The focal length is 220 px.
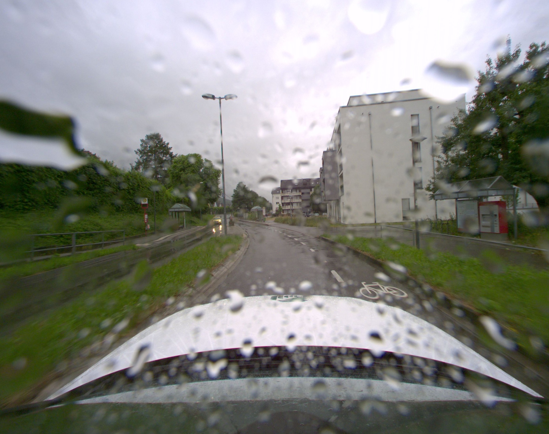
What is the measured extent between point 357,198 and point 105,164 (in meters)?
23.7

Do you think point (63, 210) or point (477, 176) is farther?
point (63, 210)

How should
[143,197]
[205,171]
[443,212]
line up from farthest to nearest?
[205,171], [443,212], [143,197]

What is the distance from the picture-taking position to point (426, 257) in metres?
5.35

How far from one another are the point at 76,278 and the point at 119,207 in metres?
13.6

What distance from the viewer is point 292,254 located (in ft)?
26.8

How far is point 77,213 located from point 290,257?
1527 centimetres

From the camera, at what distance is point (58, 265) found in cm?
759

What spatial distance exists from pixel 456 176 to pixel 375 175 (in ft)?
42.3

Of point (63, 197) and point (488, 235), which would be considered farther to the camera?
point (63, 197)

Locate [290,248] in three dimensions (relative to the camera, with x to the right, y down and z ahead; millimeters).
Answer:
(724, 1360, 9638)

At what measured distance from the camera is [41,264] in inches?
299

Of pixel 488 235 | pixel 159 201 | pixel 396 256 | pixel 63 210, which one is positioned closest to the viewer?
pixel 396 256

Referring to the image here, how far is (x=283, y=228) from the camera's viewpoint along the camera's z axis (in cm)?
2429

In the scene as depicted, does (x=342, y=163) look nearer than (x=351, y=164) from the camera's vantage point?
No

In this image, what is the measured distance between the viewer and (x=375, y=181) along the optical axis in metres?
24.3

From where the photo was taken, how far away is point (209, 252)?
24.1ft

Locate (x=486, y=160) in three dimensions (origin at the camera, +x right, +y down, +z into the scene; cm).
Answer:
(1084, -287, 1067)

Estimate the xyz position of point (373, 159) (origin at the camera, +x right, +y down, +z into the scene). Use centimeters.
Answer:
(1119, -635, 2420)

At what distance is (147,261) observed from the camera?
179 inches

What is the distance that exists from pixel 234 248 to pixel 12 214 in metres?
11.1

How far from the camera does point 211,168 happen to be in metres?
53.3

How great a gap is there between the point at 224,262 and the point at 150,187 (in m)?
22.6
